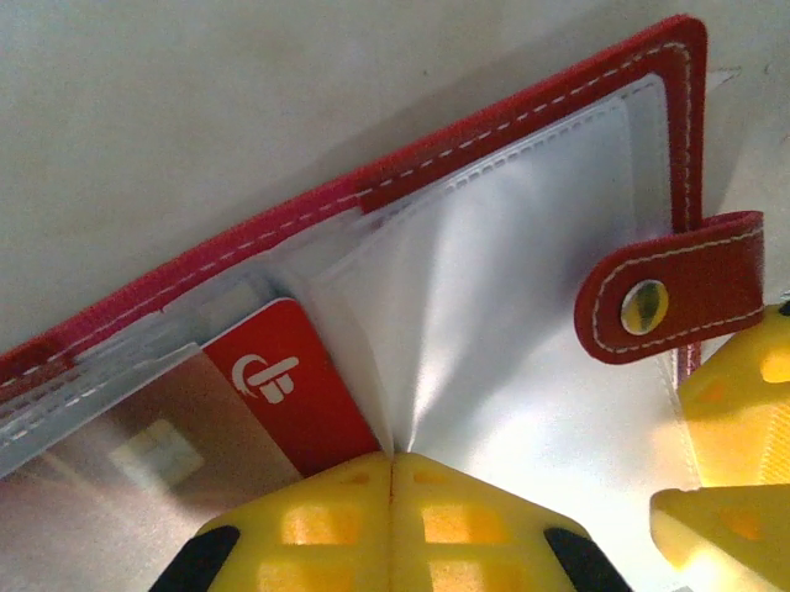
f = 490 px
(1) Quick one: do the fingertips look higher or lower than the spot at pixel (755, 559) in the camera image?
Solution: Higher.
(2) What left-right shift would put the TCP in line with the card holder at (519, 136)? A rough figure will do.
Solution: Right: 2 centimetres.
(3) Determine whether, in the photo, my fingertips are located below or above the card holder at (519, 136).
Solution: Below.
